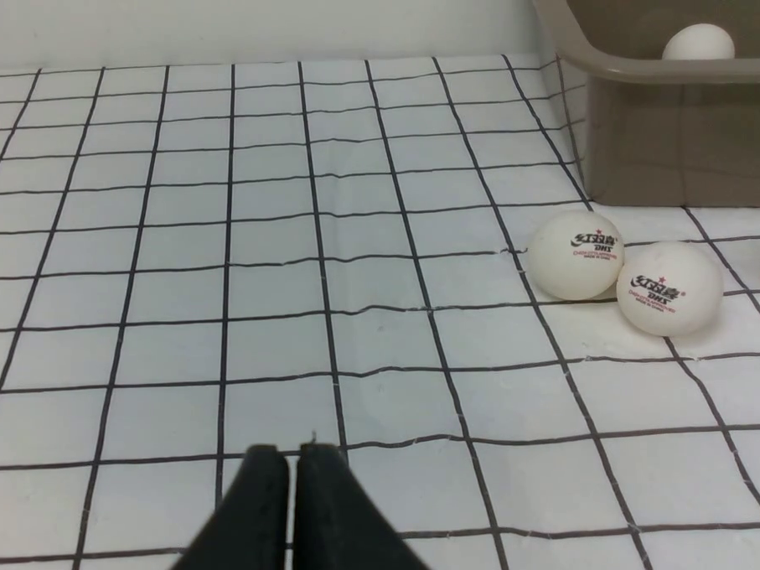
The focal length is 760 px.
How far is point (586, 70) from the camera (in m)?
0.334
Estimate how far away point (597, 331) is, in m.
0.327
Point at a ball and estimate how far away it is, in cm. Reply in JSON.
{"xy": [575, 248], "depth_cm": 32.2}
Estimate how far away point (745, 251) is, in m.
0.365
